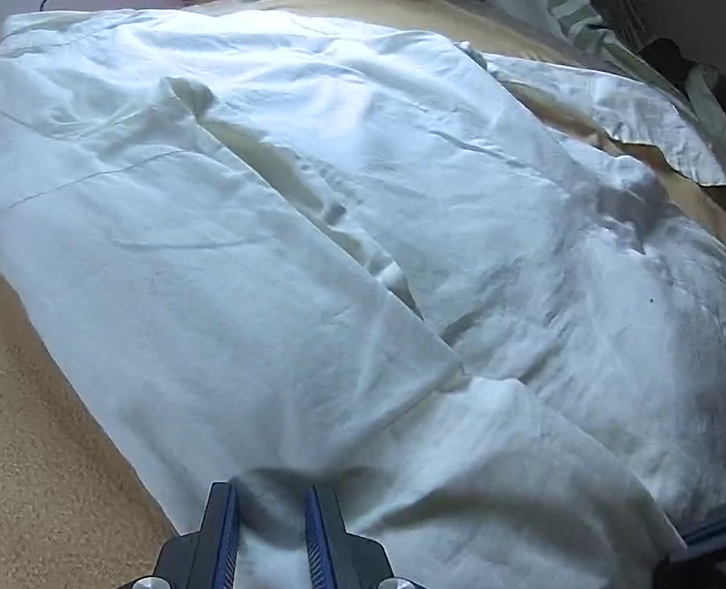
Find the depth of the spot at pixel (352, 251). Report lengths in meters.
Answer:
0.166 meters.
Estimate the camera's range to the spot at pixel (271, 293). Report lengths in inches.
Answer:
5.5 inches.
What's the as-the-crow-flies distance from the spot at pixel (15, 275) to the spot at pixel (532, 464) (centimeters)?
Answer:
17.4 centimeters.
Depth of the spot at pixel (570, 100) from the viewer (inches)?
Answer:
14.8 inches.
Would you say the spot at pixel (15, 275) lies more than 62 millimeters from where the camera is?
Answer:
Yes.
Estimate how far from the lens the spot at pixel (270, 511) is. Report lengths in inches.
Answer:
4.2 inches.
